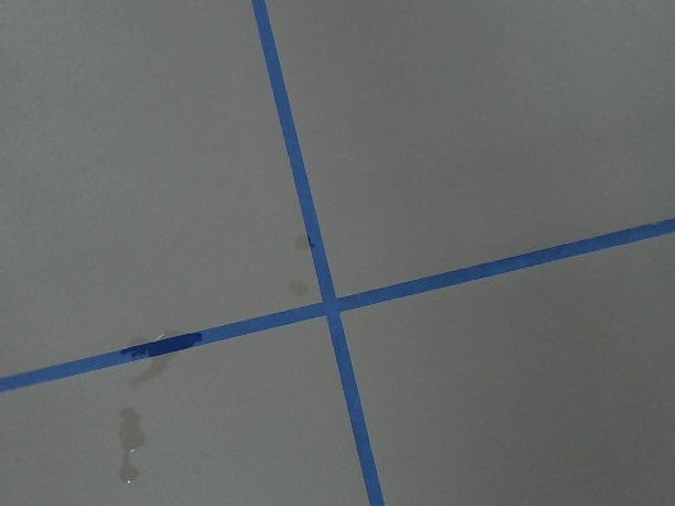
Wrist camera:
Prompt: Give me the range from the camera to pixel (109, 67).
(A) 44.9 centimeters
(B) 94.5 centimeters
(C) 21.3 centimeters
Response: A

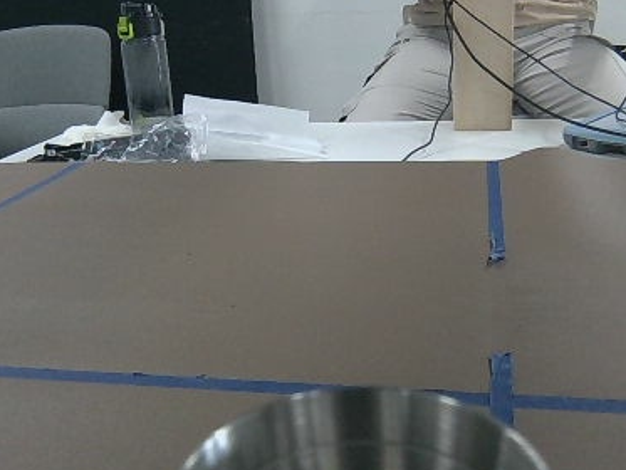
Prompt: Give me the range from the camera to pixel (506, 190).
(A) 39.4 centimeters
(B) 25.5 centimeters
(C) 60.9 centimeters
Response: C

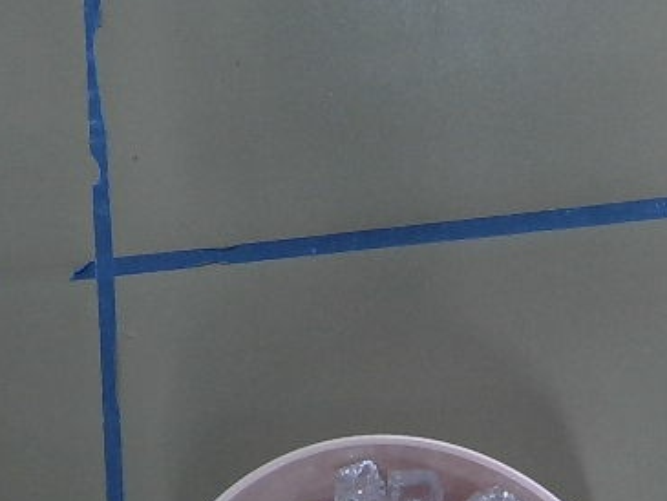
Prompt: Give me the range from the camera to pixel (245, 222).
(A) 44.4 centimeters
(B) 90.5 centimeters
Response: A

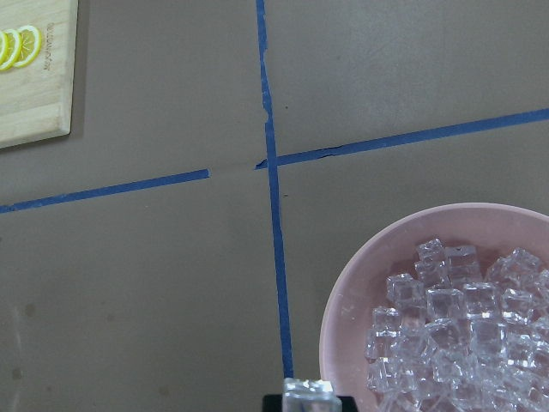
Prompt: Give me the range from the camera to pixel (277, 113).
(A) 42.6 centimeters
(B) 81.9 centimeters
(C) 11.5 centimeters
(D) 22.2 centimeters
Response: A

